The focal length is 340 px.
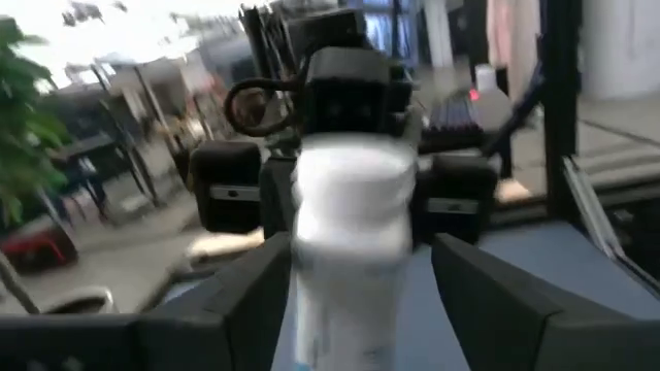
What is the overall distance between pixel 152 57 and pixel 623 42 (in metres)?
5.003

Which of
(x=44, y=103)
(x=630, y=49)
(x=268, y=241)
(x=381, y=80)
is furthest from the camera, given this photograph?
(x=630, y=49)

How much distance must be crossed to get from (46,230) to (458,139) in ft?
12.134

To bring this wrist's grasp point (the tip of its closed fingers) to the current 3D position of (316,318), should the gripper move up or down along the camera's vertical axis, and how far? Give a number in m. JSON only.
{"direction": "down", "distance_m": 0.024}

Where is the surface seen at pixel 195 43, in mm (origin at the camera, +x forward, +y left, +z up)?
(3972, 1646, 1738)

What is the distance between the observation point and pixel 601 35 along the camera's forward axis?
10.756 ft

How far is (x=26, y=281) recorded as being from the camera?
3.013 m

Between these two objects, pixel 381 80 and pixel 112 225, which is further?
pixel 112 225

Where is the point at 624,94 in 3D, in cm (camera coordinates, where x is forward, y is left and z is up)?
(335.2, -295.7, 96.0)

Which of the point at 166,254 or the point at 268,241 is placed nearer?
the point at 268,241

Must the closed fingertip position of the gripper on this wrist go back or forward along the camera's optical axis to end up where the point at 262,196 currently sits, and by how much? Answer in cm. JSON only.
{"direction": "forward", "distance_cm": 8.4}

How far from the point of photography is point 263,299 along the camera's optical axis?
0.075 metres

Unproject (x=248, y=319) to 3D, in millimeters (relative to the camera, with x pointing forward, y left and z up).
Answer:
(66, 17, -26)

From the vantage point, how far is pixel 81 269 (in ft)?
9.667

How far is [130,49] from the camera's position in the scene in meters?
3.847

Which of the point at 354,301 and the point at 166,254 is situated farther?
the point at 166,254

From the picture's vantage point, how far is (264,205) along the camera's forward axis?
0.632 ft

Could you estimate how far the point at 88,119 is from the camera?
12.250ft

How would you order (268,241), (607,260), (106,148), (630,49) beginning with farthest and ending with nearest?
(106,148), (630,49), (607,260), (268,241)

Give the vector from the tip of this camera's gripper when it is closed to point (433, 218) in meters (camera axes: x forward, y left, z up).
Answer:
(0.096, -0.052, 0.000)

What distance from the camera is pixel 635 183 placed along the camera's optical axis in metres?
0.553

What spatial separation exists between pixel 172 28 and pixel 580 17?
440.8cm

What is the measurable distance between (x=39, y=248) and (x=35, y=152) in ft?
12.075

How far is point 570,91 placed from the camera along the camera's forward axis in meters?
0.473

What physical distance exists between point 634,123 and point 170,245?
13.825ft

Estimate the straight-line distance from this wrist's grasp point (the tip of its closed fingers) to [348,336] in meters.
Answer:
0.031

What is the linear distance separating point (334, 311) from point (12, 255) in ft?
13.644
